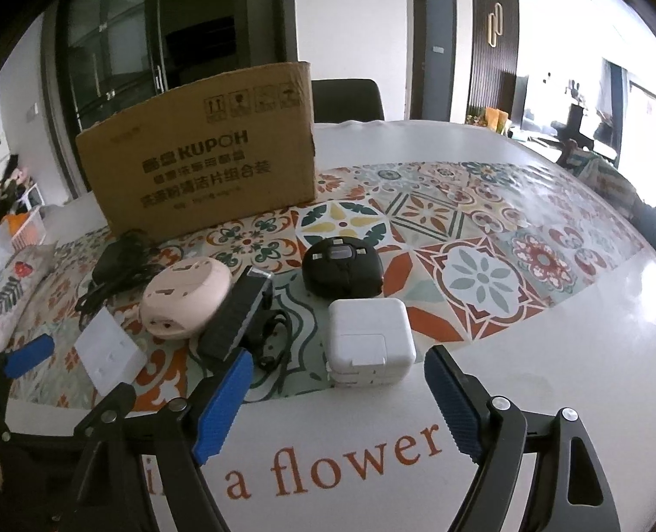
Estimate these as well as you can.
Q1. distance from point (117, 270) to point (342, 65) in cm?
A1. 142.4

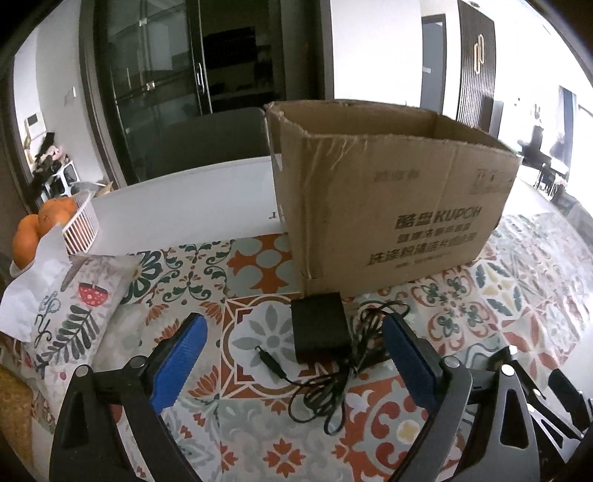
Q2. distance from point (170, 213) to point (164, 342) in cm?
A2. 33.0

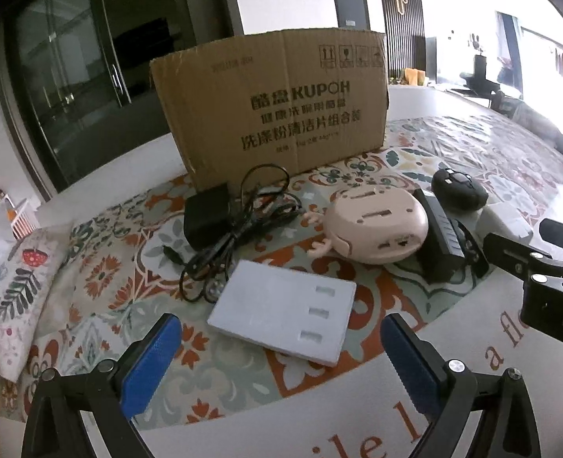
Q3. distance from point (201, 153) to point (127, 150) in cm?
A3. 50.4

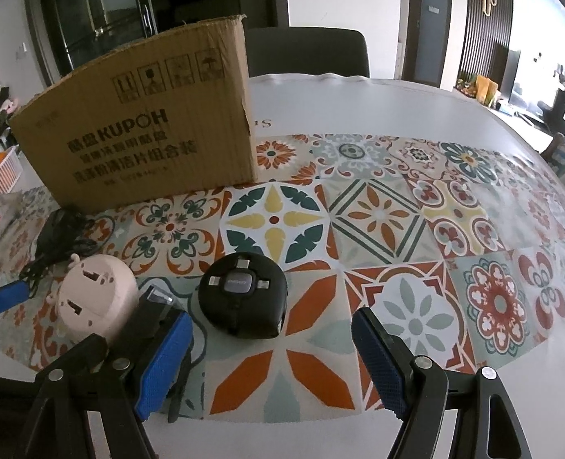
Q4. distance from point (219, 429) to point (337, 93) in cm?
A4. 48.7

